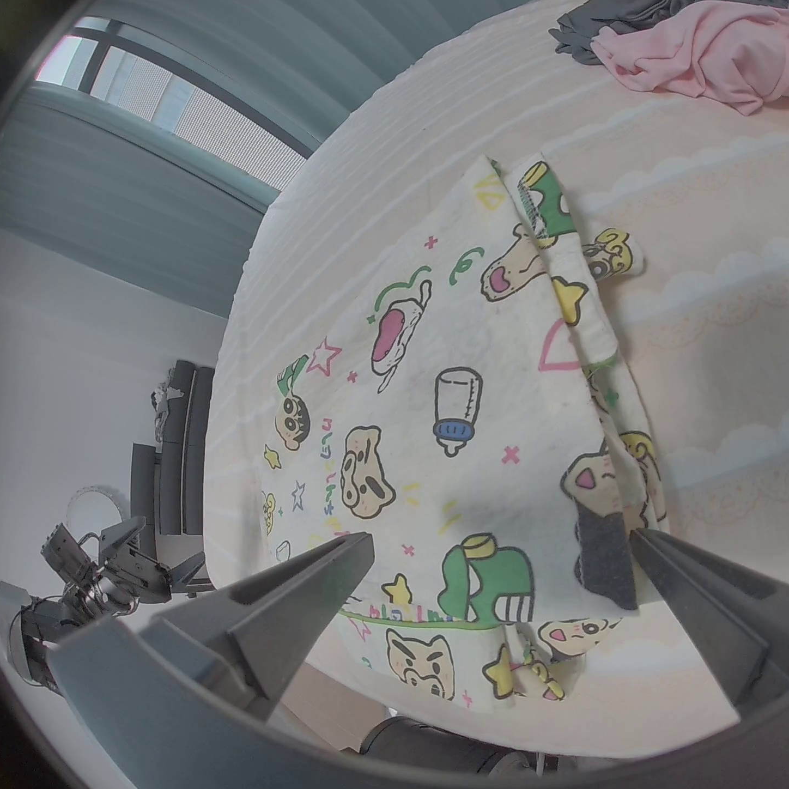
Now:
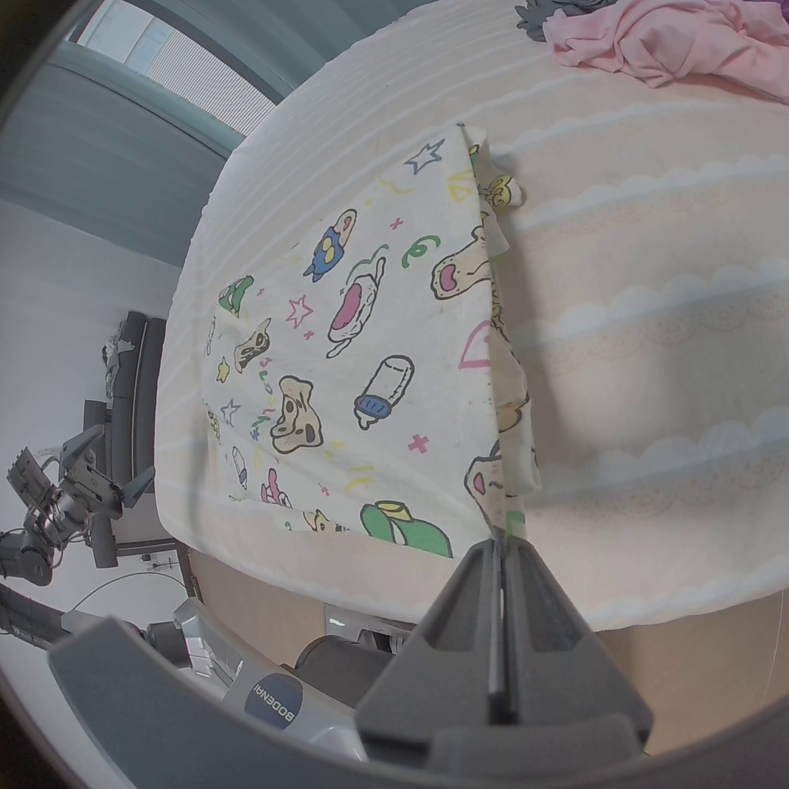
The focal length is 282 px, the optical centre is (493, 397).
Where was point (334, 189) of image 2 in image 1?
[383, 252]
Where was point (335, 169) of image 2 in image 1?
[381, 228]
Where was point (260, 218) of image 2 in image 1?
[301, 282]
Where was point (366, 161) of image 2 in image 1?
[419, 217]
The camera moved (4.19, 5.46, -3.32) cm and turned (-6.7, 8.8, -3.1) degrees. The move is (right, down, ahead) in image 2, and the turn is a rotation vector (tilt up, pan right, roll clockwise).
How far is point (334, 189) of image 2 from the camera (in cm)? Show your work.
In image 1: (383, 252)
Lens distortion: too large to triangulate
Depth by eye ≈ 23.5 cm
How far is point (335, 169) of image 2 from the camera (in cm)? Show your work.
In image 1: (381, 228)
Lens distortion: too large to triangulate
Depth by eye ≈ 24.4 cm
